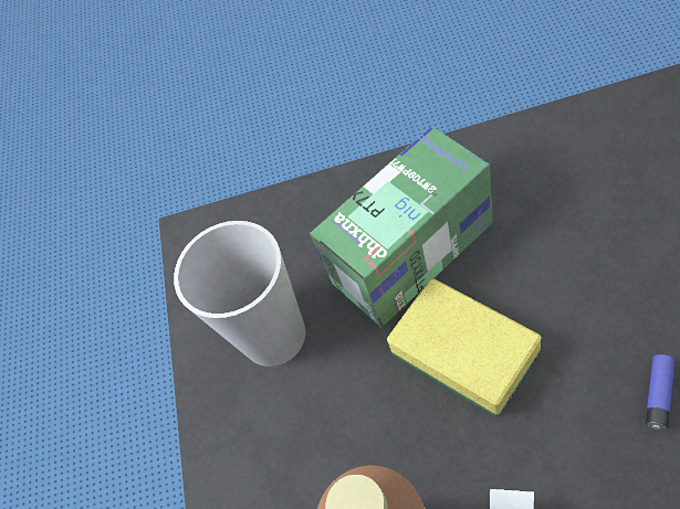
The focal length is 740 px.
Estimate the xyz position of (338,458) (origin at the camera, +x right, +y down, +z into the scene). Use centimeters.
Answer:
(-0.1, 14.8, 52.9)

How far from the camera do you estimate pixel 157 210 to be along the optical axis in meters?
1.67

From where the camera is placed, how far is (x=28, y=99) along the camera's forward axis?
195.2 cm

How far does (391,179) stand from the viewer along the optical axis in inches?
21.53

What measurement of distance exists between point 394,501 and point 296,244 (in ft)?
0.95

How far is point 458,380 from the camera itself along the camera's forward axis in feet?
1.67

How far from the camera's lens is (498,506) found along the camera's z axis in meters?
0.46

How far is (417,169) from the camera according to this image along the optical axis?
0.55 m

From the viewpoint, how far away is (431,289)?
55.0 cm

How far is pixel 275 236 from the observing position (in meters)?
0.64

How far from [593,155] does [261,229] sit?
296mm

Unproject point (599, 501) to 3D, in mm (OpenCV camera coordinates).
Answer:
(171, 163, 477)

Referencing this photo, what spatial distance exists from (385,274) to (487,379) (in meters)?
0.10

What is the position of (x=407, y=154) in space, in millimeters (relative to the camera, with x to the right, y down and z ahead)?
(51, -76, 556)

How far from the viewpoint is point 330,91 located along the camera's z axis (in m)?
1.75

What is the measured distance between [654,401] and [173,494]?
1.03 m

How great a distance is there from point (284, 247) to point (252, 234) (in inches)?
4.50

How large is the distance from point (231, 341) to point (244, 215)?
0.16m
